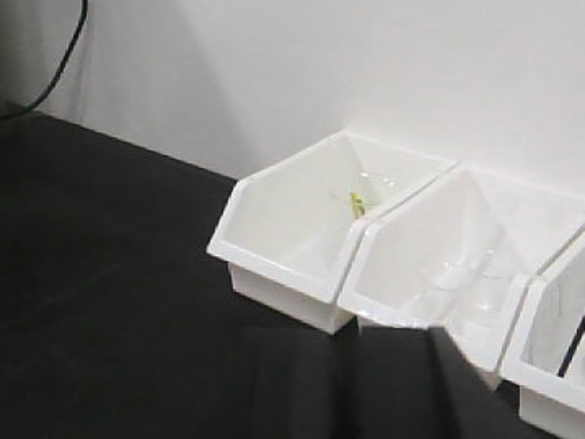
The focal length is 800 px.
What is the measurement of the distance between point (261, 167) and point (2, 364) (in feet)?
1.363

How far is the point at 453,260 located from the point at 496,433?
76.1 centimetres

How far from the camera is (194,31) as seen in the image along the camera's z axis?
101.8cm

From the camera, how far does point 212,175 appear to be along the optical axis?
3.559 feet

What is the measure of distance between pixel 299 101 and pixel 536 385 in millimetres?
472

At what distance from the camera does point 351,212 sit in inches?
36.60

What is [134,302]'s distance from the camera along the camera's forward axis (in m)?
0.820

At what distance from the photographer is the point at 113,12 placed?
3.604ft

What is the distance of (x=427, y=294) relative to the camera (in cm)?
79.9

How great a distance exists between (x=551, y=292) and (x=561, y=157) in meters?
0.184

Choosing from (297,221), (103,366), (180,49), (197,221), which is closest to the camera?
(103,366)

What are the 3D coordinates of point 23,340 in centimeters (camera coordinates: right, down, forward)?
(-24.7, 11.0, 77.0)

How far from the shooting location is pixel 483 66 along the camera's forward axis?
2.580 feet

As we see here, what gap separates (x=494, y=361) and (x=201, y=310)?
30.3cm

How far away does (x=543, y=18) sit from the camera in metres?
0.728

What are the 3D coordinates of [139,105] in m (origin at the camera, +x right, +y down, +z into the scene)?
(-0.215, -0.161, 1.138)

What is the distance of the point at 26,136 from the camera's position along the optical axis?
1.215m

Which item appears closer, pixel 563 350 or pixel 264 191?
pixel 563 350

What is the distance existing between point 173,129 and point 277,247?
0.334 meters

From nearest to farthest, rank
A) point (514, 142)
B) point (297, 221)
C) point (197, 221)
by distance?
point (514, 142)
point (297, 221)
point (197, 221)

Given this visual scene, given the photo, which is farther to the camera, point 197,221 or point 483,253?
point 197,221

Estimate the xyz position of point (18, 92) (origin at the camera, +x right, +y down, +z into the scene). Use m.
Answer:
(-0.429, -0.201, 1.288)
